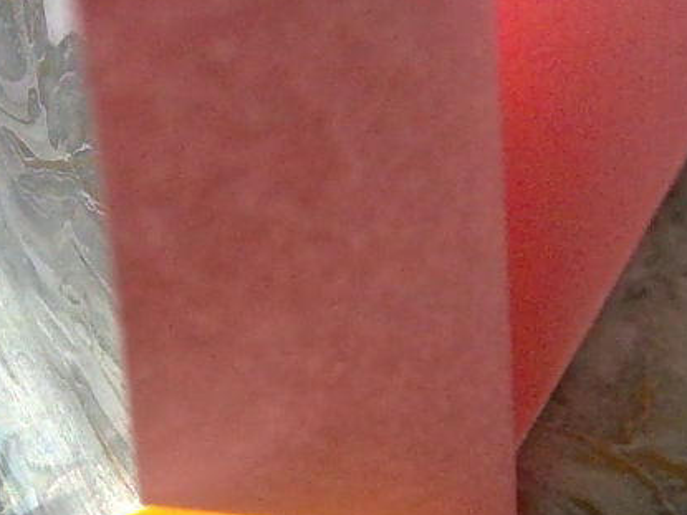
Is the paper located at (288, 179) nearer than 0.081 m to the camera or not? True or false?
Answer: true
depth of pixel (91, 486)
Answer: 0.189 m
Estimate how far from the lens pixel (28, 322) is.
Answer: 0.194 m
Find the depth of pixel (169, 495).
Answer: 0.063 m
